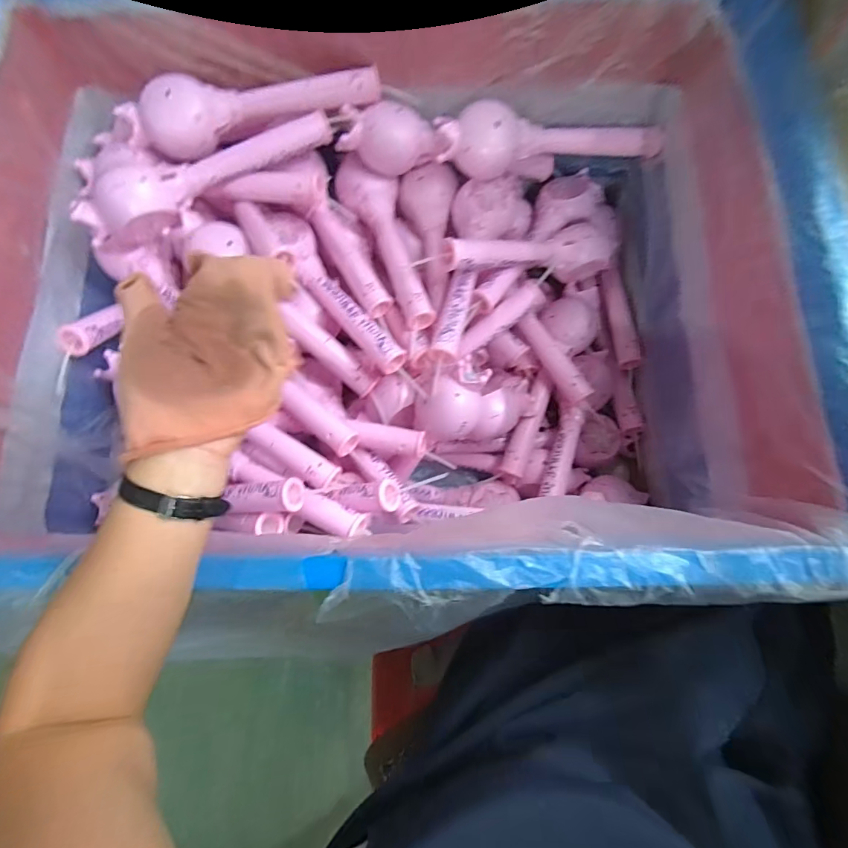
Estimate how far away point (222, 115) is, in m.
0.523
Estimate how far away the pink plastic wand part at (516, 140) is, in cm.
59.1
